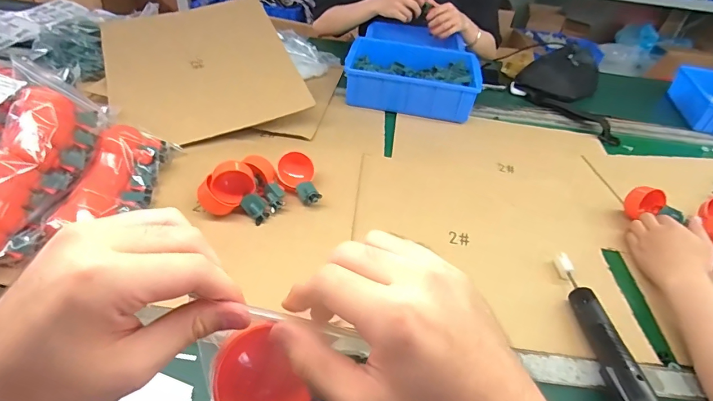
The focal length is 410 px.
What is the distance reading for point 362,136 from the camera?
0.842 metres

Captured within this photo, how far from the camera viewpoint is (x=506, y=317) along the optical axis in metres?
0.541

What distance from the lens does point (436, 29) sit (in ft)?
3.482

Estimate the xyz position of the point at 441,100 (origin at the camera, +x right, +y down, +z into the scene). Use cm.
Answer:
(18.4, -21.5, 87.7)

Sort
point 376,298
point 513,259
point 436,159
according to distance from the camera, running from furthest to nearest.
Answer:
point 436,159 → point 513,259 → point 376,298

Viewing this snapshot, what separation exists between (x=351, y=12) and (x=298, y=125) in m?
0.525

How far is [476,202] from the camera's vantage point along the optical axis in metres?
0.728

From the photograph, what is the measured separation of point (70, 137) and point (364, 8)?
850 millimetres

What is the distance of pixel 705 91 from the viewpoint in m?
1.027

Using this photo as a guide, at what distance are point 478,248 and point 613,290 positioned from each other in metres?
0.200

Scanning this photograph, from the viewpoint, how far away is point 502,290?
0.578 meters

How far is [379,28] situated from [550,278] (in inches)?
32.12

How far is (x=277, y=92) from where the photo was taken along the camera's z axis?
2.785ft

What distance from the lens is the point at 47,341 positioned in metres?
0.168

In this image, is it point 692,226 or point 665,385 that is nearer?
point 665,385

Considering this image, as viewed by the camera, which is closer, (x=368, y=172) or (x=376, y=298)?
(x=376, y=298)

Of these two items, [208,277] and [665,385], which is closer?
[208,277]

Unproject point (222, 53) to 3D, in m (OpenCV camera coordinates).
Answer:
(-0.303, -0.332, 0.922)

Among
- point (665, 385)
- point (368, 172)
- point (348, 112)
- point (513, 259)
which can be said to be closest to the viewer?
point (665, 385)

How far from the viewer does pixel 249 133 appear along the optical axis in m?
0.783

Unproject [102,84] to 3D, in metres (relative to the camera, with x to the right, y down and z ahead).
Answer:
(-0.529, -0.241, 0.849)

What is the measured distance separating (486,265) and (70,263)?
546mm

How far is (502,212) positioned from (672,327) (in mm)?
281
